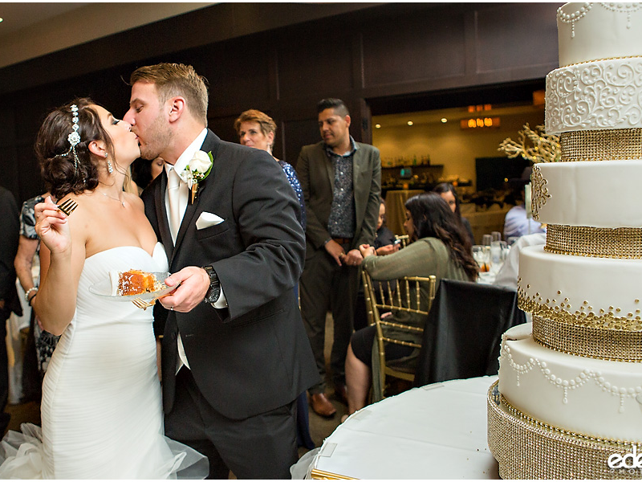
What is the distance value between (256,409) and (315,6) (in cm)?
406

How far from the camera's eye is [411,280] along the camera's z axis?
271 centimetres

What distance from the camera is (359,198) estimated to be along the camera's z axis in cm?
370

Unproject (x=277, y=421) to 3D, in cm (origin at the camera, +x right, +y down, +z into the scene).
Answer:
(-13, 54, 164)

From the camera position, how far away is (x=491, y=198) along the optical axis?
953 centimetres

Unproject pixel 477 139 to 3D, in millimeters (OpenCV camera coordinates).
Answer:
(3042, -1979, 10705)

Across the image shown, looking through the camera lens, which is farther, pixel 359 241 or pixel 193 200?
pixel 359 241

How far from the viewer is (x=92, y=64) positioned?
511 cm

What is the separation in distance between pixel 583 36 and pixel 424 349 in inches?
62.6

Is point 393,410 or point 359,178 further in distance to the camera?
point 359,178

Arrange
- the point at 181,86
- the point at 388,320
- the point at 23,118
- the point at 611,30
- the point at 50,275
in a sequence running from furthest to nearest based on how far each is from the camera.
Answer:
the point at 23,118, the point at 388,320, the point at 181,86, the point at 50,275, the point at 611,30

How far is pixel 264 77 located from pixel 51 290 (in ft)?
14.5

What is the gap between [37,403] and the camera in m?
3.31

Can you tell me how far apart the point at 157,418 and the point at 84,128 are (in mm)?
877

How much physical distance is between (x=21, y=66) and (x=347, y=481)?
25.7ft

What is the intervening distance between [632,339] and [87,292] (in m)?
1.29

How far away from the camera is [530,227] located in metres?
4.09

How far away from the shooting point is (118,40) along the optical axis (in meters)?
4.99

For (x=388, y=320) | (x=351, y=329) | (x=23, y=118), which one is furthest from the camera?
(x=23, y=118)

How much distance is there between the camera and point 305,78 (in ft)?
17.4

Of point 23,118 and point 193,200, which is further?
point 23,118

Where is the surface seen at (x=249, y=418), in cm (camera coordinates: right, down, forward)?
(-21, 52, 160)

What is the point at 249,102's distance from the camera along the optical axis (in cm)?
542
